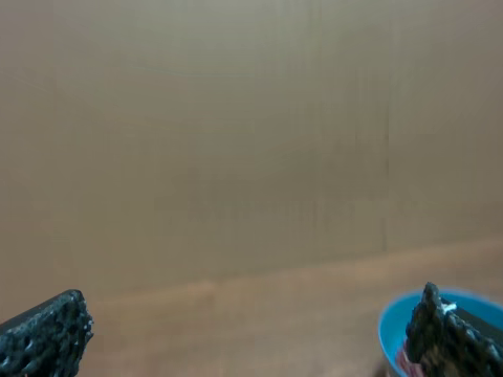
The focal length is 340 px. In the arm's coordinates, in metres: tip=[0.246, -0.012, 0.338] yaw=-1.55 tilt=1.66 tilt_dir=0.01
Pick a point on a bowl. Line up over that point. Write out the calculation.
Bowl: at (493, 313)
Going straight down, the gripper lands: below the picture
Offset right in the picture ≈ 0.264 m
Offset up in the picture ≈ 0.254 m
Picture right, in the arm's axes = (cos(yaw), sin(yaw)) = (cos(-1.55), sin(-1.55)) = (0.021, -1.000)
Picture up, in the arm's axes = (-sin(yaw), cos(yaw)) = (1.000, 0.021)
Move = offset right · picture right + offset up · picture up = 0.264 · (0.021, -1.000) + 0.254 · (1.000, 0.021) = (0.260, -0.259) m
New position = tip + move = (0.246, -0.012) + (0.260, -0.259) = (0.506, -0.271) m
Length of the move = √(0.260² + (-0.259)²) = 0.367 m
Lined up before the move (within 0.02 m)? 0.367 ≥ 0.02, so no
